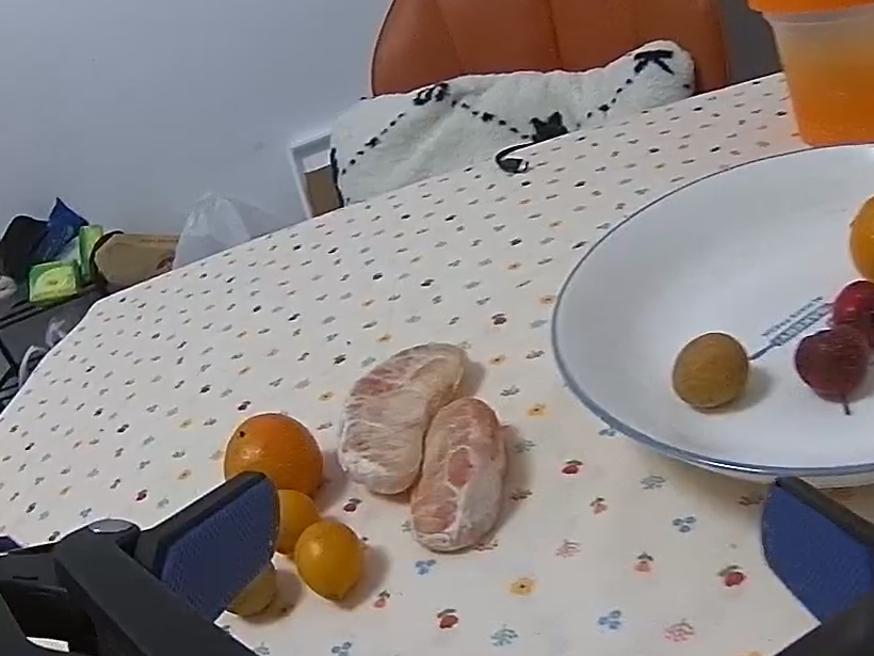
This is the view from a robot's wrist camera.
Question: Would a 40 millimeters slot accommodate the brown longan widthwise? Yes or no?
Answer: Yes

Question: Find the distance between the orange-lidded jar and the camera.
Answer: Approx. 407 millimeters

Question: Compare the depth of the brown longan and the white plate. Which is farther?
Answer: The white plate

Question: How distant is the brown longan at (710, 370) from the orange-lidded jar at (841, 56)?
Answer: Approx. 239 millimeters

